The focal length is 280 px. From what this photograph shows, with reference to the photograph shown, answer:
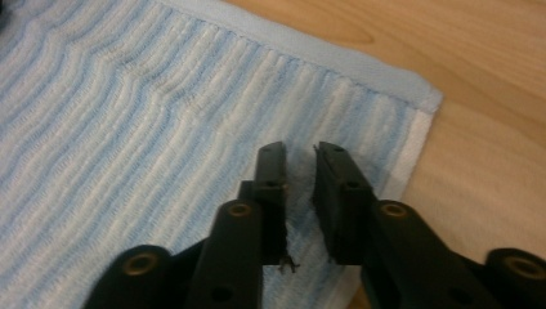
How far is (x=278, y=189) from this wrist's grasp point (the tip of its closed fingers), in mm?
38

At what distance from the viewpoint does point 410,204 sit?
10.6 centimetres

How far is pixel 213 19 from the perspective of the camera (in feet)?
0.473

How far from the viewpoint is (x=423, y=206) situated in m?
0.105

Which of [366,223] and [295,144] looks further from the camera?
[295,144]

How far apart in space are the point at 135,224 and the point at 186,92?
6.4cm

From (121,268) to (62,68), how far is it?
0.465 feet

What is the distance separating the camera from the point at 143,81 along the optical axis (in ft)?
0.457

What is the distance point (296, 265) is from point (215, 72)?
0.311ft

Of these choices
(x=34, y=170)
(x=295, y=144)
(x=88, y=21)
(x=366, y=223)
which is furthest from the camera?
(x=88, y=21)

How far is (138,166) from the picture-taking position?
127 mm

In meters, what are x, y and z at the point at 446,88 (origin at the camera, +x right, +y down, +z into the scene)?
(0.073, -0.028, 0.117)

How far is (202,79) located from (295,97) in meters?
0.046

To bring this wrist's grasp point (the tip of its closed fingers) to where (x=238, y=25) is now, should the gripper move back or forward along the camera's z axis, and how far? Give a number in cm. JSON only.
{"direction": "forward", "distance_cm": 2.9}

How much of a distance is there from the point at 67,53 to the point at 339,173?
16.2 centimetres

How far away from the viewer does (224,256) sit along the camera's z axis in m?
0.057

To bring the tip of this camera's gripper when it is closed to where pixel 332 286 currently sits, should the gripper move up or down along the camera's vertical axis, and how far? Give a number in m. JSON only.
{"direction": "down", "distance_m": 0.034}

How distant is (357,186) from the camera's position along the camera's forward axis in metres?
0.074

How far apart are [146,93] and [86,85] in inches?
1.38

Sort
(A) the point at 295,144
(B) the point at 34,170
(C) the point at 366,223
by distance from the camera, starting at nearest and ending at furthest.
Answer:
(C) the point at 366,223, (A) the point at 295,144, (B) the point at 34,170

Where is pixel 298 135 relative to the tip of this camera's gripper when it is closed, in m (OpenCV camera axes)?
(0.002, -0.014, 0.006)

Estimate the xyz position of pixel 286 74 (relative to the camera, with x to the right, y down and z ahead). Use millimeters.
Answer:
(6, -37, 129)

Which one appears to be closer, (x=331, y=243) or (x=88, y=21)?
(x=331, y=243)

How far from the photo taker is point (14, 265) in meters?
0.122

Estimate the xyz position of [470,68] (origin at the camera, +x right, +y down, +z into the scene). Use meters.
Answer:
(0.084, -0.036, 0.117)

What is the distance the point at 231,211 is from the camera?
2.83 inches

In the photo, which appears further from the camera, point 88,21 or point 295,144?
point 88,21
